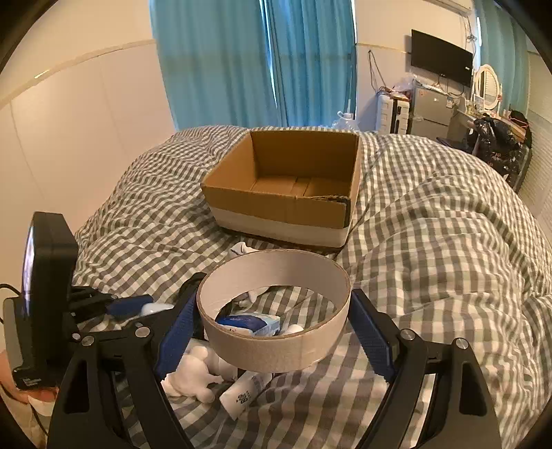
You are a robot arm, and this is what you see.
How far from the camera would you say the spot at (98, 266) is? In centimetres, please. about 21.4 centimeters
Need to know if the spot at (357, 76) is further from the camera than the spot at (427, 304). yes
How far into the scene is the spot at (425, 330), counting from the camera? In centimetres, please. about 11.5 centimeters
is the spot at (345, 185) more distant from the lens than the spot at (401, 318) yes
